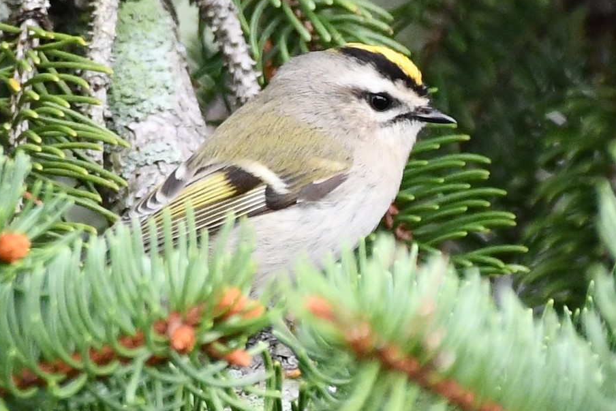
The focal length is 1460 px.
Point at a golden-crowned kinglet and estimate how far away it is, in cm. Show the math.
Location: (307, 154)
Opposite edges: (128, 215), (420, 83)
Apparent size = sqrt((420 - 128)**2 + (215 - 83)**2) = 320 px
Actual size ~ 6.3 cm
Depth = focal length * actual size / apparent size = 1460 * 6.3 / 320 = 28.7 cm
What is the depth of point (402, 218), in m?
0.25
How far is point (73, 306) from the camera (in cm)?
17.3
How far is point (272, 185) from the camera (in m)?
0.29
